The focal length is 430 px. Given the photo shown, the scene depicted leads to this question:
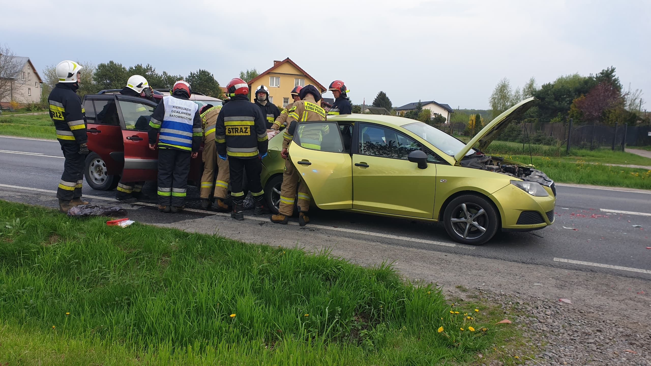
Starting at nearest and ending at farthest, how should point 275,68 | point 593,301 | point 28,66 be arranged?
point 593,301 < point 275,68 < point 28,66

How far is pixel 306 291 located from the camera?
12.1ft

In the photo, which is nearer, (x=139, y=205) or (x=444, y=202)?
(x=444, y=202)

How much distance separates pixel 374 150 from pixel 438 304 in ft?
9.69

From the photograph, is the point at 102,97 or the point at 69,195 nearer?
the point at 69,195

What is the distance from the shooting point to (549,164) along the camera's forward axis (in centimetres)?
1509

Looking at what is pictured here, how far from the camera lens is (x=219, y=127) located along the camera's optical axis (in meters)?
6.35

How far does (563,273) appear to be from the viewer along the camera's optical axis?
4.70m

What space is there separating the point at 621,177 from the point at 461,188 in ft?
33.6

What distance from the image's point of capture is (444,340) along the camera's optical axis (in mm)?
3066

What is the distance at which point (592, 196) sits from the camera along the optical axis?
9695 millimetres

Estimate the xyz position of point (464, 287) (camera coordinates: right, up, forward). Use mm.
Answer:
(1324, -995, 4129)

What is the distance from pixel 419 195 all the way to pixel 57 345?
4223 millimetres

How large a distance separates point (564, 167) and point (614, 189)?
11.2 ft

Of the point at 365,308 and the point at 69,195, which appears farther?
the point at 69,195

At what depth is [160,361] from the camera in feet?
8.95

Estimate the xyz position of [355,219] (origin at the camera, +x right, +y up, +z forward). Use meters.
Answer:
(0.48, -0.58, 6.87)

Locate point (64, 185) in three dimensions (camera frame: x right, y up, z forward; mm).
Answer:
(-3679, -38, 6113)

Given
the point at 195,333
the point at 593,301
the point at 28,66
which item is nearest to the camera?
the point at 195,333

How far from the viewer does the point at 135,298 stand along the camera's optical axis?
141 inches

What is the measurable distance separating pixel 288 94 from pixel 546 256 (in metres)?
57.2

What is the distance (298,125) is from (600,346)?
459 cm

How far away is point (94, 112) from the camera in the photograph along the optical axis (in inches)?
300
